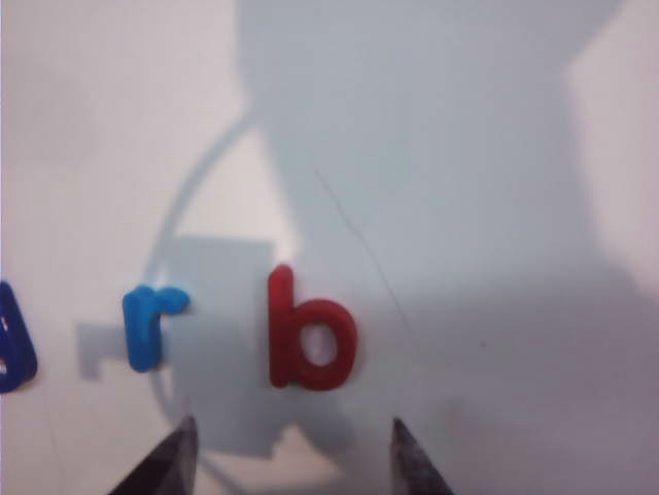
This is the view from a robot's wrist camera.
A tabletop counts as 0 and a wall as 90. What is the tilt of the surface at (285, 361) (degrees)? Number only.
7
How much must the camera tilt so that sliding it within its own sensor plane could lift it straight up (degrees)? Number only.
74
